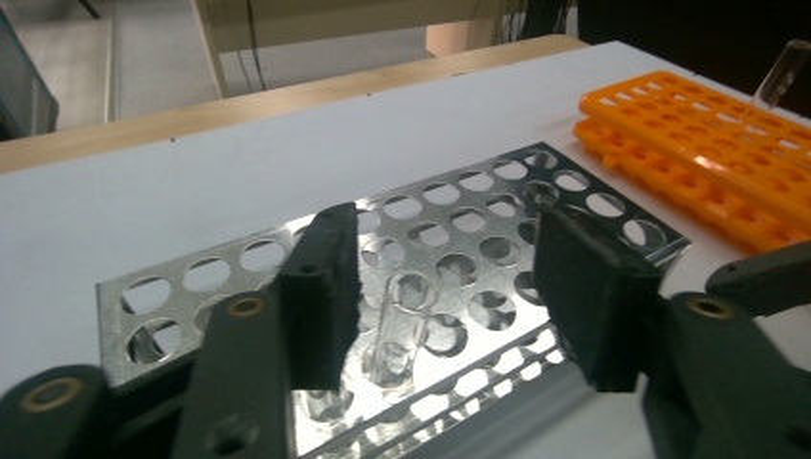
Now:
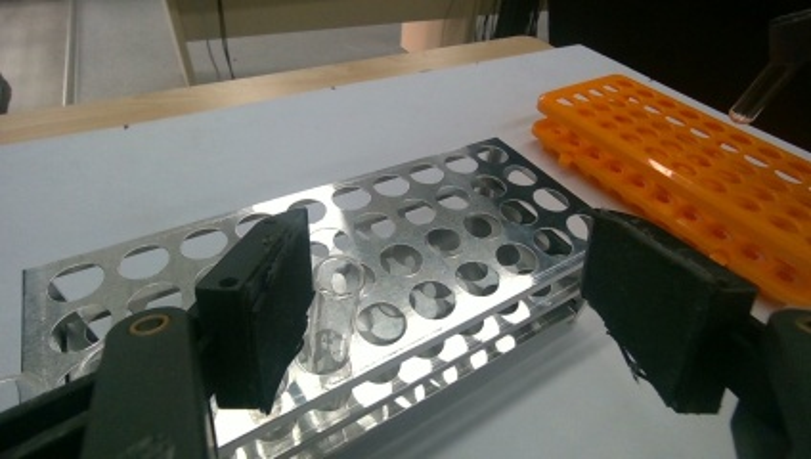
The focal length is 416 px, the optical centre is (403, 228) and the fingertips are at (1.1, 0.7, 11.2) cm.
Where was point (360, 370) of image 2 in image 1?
[423, 384]
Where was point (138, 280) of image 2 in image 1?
[203, 292]
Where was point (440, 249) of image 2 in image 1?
[494, 257]
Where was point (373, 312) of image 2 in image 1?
[430, 323]
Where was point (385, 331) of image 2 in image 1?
[440, 343]
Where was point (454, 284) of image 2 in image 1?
[513, 293]
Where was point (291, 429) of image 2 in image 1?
[353, 443]
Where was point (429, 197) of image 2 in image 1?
[480, 205]
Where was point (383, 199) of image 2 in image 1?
[434, 208]
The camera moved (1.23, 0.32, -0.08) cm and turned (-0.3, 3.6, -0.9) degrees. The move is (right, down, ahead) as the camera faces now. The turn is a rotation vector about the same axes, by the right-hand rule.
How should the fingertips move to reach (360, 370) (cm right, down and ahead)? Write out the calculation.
Same point in image 1: (423, 384)
Lens distortion: small
With the camera's turn undone = (423, 384) rotated by (0.3, -3.6, 0.9) degrees = (394, 381)
Shift in x = 394 - 360 = 34 px
Pixels from centre = 394 - 403 = -9 px
Depth = (focal length * move right - pixels from centre * move ahead) / shift = (416 * 1.23 - (-9) * (-0.08)) / 34 = (511.68 - 0.72) / 34 = 510.96 / 34 = 15.0 cm
Right of the camera = (x - centre x) * depth / focal length = (360 - 403) * 15.0 / 416 = -1.6 cm
Down from the camera = (y - centre y) * depth / focal length = (370 - 228) * 15.0 / 416 = 5.1 cm
Offset = (right, down, depth) - fingertips = (-1.6, 5.1, 15.0) - (1.1, 0.7, 11.2) = (-2.7, 4.4, 3.8) cm
Between the fingers? no
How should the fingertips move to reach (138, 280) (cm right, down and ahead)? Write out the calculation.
Same point in image 1: (203, 292)
Lens distortion: small
With the camera's turn undone = (203, 292) rotated by (0.3, -3.6, 0.9) degrees = (169, 288)
Shift in x = 169 - 138 = 31 px
Pixels from centre = 169 - 403 = -234 px
Depth = (focal length * move right - pixels from centre * move ahead) / shift = (416 * 1.23 - (-234) * (-0.08)) / 31 = (511.68 - 18.72) / 31 = 492.96 / 31 = 15.9 cm
Right of the camera = (x - centre x) * depth / focal length = (138 - 403) * 15.9 / 416 = -10.1 cm
Down from the camera = (y - centre y) * depth / focal length = (280 - 228) * 15.9 / 416 = 2.0 cm
Offset = (right, down, depth) - fingertips = (-10.1, 2.0, 15.9) - (1.1, 0.7, 11.2) = (-11.2, 1.3, 4.7) cm
Between the fingers? no
